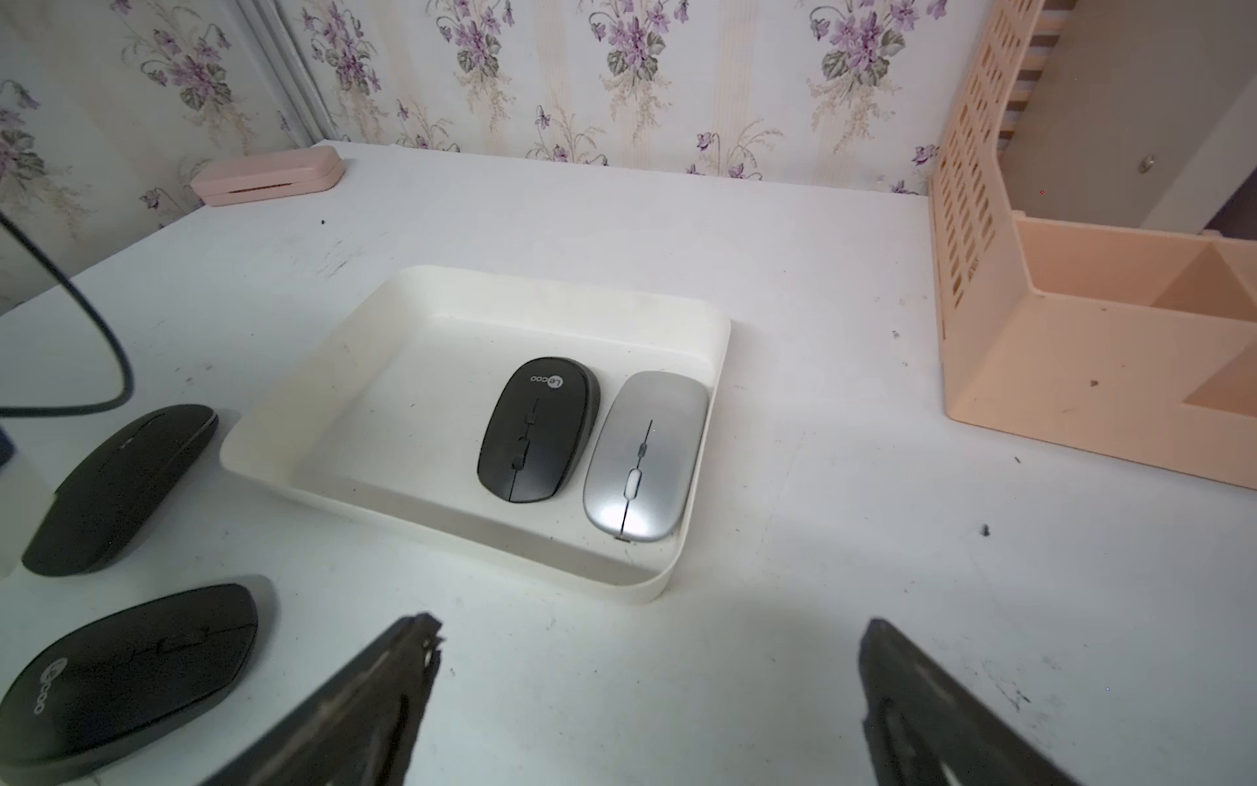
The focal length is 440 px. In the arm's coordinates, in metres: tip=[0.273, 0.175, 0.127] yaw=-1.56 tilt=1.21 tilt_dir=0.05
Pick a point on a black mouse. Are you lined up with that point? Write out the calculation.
Black mouse: pixel (537, 430)
Spot straight below the gripper: (657, 731)
Offset right in the image ~ -0.066 m
Offset up in the image ~ 0.131 m
Image right, in the arm's axes = (cos(yaw), sin(yaw)) = (cos(-1.56), sin(-1.56)) = (0.011, -1.000)
Image up, in the arm's axes = (-sin(yaw), cos(yaw)) = (1.000, 0.011)
Move = offset right * image right + offset up * image up = -0.066 * (0.011, -1.000) + 0.131 * (1.000, 0.011) = (0.130, 0.067) m
Target = tip + move = (0.273, 0.175) + (0.130, 0.067) = (0.403, 0.242) m
Distance to move = sqrt(0.130**2 + 0.067**2) = 0.146 m
Lined up (within 0.02 m)? 0.146 >= 0.02, so no
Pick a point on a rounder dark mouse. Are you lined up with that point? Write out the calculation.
Rounder dark mouse: pixel (128, 670)
Spot straight below the gripper: (657, 731)
Offset right in the image ~ -0.227 m
Offset up in the image ~ 0.015 m
Image right, in the arm's axes = (cos(yaw), sin(yaw)) = (cos(-1.56), sin(-1.56)) = (0.011, -1.000)
Image up, in the arm's axes = (-sin(yaw), cos(yaw)) = (1.000, 0.011)
Move = offset right * image right + offset up * image up = -0.227 * (0.011, -1.000) + 0.015 * (1.000, 0.011) = (0.013, 0.227) m
Target = tip + move = (0.273, 0.175) + (0.013, 0.227) = (0.286, 0.402) m
Distance to move = sqrt(0.013**2 + 0.227**2) = 0.227 m
Lined up (within 0.02 m)? 0.227 >= 0.02, so no
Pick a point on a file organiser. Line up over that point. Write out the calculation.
File organiser: pixel (987, 341)
Spot straight below the gripper: (657, 731)
Offset right in the image ~ 0.180 m
Offset up in the image ~ 0.150 m
Image right, in the arm's axes = (cos(yaw), sin(yaw)) = (cos(-1.56), sin(-1.56)) = (0.011, -1.000)
Image up, in the arm's axes = (-sin(yaw), cos(yaw)) = (1.000, 0.011)
Move = offset right * image right + offset up * image up = 0.180 * (0.011, -1.000) + 0.150 * (1.000, 0.011) = (0.152, -0.178) m
Target = tip + move = (0.273, 0.175) + (0.152, -0.178) = (0.425, -0.003) m
Distance to move = sqrt(0.152**2 + (-0.178)**2) = 0.234 m
Lined up before the move (within 0.02 m)? 0.234 >= 0.02, so no
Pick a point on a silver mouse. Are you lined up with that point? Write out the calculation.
Silver mouse: pixel (645, 456)
Spot straight below the gripper: (657, 731)
Offset right in the image ~ -0.003 m
Offset up in the image ~ 0.115 m
Image right, in the arm's axes = (cos(yaw), sin(yaw)) = (cos(-1.56), sin(-1.56)) = (0.011, -1.000)
Image up, in the arm's axes = (-sin(yaw), cos(yaw)) = (1.000, 0.011)
Move = offset right * image right + offset up * image up = -0.003 * (0.011, -1.000) + 0.115 * (1.000, 0.011) = (0.115, 0.004) m
Target = tip + move = (0.273, 0.175) + (0.115, 0.004) = (0.388, 0.179) m
Distance to move = sqrt(0.115**2 + 0.004**2) = 0.115 m
Lined up (within 0.02 m)? 0.115 >= 0.02, so no
